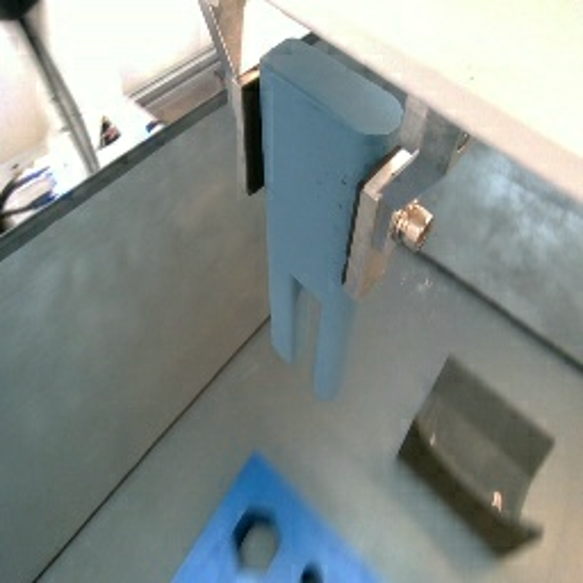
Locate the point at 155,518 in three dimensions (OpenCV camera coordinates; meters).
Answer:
(-0.136, 0.178, 0.375)

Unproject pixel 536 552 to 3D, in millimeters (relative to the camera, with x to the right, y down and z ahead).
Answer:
(251, 194, 353)

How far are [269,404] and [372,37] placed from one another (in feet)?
1.262

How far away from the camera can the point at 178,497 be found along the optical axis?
385 mm

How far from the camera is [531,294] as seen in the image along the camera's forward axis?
0.469 m

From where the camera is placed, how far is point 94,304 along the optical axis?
0.375 m

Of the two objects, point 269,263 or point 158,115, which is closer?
point 269,263

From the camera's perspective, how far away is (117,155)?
51.8 centimetres

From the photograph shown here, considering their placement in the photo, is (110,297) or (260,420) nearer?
(110,297)

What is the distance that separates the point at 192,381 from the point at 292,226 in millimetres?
315

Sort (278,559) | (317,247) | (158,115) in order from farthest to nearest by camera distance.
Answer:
(158,115), (278,559), (317,247)

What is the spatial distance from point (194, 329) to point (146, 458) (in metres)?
0.123

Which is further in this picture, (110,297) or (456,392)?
(456,392)

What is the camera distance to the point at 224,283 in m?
0.455

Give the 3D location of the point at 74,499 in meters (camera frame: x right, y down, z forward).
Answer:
(-0.217, 0.159, 0.363)

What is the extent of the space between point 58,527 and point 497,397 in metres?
0.476

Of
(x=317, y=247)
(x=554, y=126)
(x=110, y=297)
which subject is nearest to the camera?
(x=554, y=126)

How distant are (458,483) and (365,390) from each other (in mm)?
131

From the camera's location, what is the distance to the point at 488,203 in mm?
496

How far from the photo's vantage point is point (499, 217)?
0.489 metres

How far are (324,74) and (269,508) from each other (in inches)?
11.53

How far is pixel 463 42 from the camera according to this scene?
7.1 centimetres

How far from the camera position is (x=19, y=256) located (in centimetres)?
34.1
